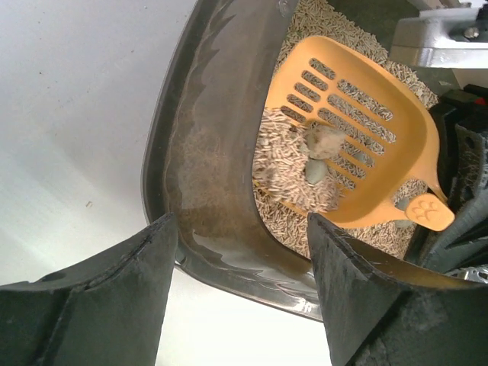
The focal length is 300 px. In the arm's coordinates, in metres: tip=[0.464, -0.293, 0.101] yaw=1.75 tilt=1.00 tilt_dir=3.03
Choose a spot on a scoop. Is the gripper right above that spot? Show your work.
Scoop: at (366, 152)
Spot straight below the gripper: (197, 214)
Gap right in the image ≈ 0.096 m
Gap up in the image ≈ 0.043 m
Image right, in the arm's axes = (cos(yaw), sin(yaw)) = (cos(1.75), sin(1.75)) = (-0.178, 0.984)
Image up, in the arm's axes = (-sin(yaw), cos(yaw)) = (-0.984, -0.178)
Move = gap right × image right + gap up × image up = 0.096 × (-0.178, 0.984) + 0.043 × (-0.984, -0.178) = (-0.059, 0.087) m
Goal = tip + move = (0.464, -0.293) + (-0.059, 0.087) = (0.405, -0.206) m
Length of the move = √((-0.059)² + 0.087²) = 0.105 m
Lined up (within 0.02 m)? 0.105 ≥ 0.02, so no
